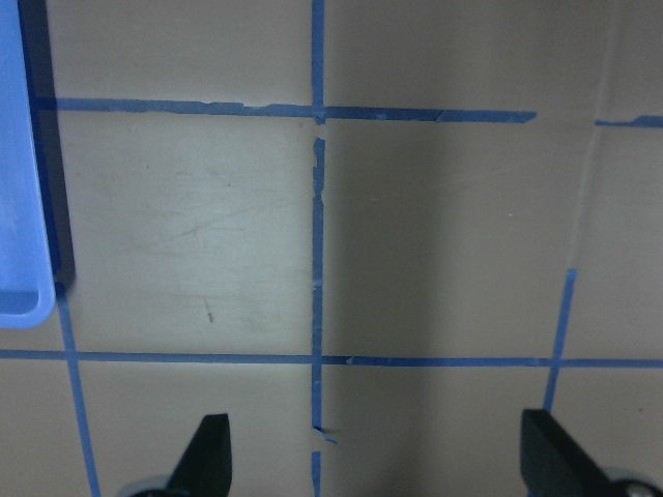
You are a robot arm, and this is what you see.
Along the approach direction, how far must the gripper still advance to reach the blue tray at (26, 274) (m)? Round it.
approx. 0.28 metres
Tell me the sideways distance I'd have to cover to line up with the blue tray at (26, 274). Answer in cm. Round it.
left 30 centimetres
